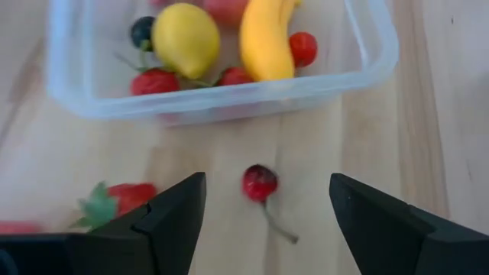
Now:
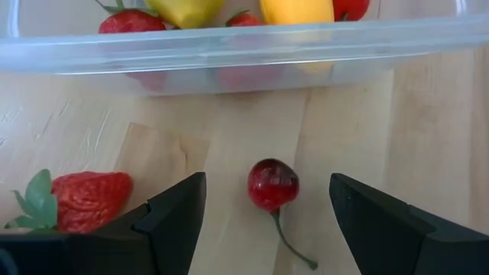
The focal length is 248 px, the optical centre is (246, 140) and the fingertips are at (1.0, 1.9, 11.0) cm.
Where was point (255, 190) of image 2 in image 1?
[246, 188]
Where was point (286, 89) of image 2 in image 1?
[265, 114]
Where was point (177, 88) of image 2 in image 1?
[189, 119]
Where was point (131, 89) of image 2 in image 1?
[156, 123]
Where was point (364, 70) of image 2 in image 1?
[318, 99]
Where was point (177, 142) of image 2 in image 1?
[189, 158]
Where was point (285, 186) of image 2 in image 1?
[268, 184]
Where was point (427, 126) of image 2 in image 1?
[366, 133]
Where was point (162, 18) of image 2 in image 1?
[174, 71]
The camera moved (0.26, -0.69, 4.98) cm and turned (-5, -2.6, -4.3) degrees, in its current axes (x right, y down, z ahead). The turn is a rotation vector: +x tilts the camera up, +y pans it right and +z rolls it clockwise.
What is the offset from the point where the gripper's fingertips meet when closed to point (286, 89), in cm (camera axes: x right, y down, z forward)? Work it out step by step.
In image 1: (265, 114)
Lens distortion: small
Corrected for the turn = (265, 114) rotated by (5, 2.6, 4.3) degrees = (279, 94)
Shift in x = 279 - 286 = -7 px, too small to triangulate
Estimated depth ≈ 13.8 cm
Right of the camera = (x - centre x) × depth / focal length = (286 - 246) × 13.8 / 248 = 2.2 cm
Down from the camera = (y - centre y) × depth / focal length = (89 - 140) × 13.8 / 248 = -2.8 cm
Offset = (right, down, depth) - fingertips = (2.2, -2.8, 13.8) - (1.0, 1.9, 11.0) = (1.2, -4.7, 2.8) cm
Is that point where the fingertips would close? no
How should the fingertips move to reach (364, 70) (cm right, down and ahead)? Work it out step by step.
In image 1: (318, 99)
Lens distortion: small
Corrected for the turn = (318, 99) rotated by (5, 2.6, 4.3) degrees = (336, 82)
Shift in x = 336 - 364 = -28 px
Pixels from centre = 336 - 246 = 90 px
Depth = (focal length × move right - pixels from centre × move ahead) / shift = (248 × 0.26 - 90 × 4.98) / (-28) = (64.48 - 448.2) / (-28) = -383.72 / (-28) = 13.7 cm
Right of the camera = (x - centre x) × depth / focal length = (364 - 246) × 13.7 / 248 = 6.5 cm
Down from the camera = (y - centre y) × depth / focal length = (70 - 140) × 13.7 / 248 = -3.9 cm
Offset = (right, down, depth) - fingertips = (6.5, -3.9, 13.7) - (1.0, 1.9, 11.0) = (5.5, -5.8, 2.7) cm
Is that point where the fingertips would close? no
